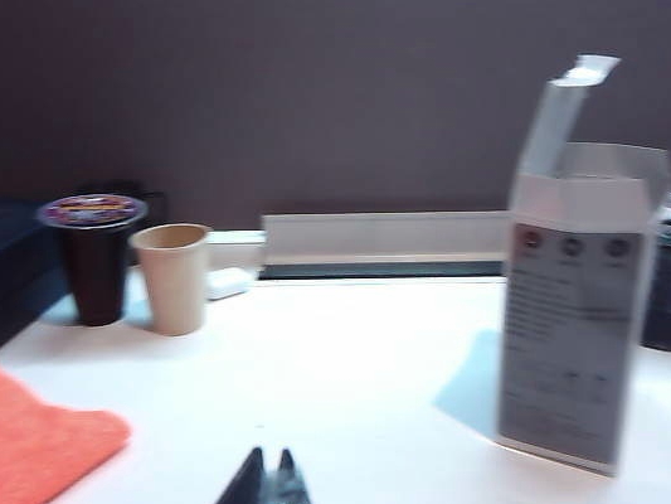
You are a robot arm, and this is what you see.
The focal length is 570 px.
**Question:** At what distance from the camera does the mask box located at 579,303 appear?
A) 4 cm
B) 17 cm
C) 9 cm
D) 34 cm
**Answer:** D

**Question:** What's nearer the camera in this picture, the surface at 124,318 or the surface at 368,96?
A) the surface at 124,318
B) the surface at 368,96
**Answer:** A

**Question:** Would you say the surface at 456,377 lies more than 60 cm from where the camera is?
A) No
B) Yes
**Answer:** A

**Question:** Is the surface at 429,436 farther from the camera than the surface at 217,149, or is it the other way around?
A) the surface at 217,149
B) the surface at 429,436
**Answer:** A

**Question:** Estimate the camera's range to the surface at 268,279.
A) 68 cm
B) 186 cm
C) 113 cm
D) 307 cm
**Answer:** A

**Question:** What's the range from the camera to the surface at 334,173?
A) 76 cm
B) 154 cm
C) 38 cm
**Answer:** A

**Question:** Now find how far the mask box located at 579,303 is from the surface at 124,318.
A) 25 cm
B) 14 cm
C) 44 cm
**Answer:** C

